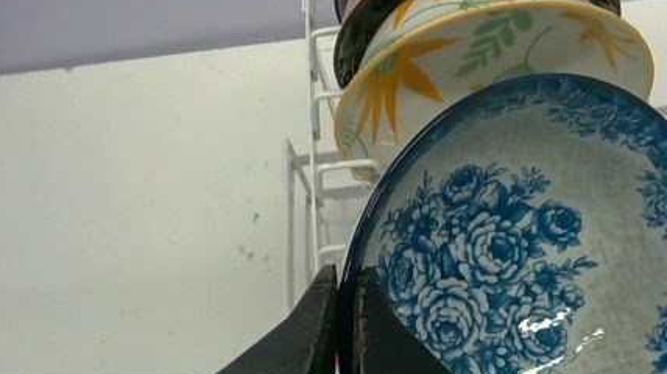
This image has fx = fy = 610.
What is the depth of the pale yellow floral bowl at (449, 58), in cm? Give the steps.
True size ≈ 10.6 cm
Edges: (337, 113), (638, 31)
Size in the image = √((638 - 337)² + (113 - 31)²) = 312 px
Distance = focal length × true size / size in the image = 610 × 10.6 / 312 = 20.7 cm
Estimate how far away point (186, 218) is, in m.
0.558
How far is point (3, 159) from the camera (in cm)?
61.3
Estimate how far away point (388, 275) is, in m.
0.175
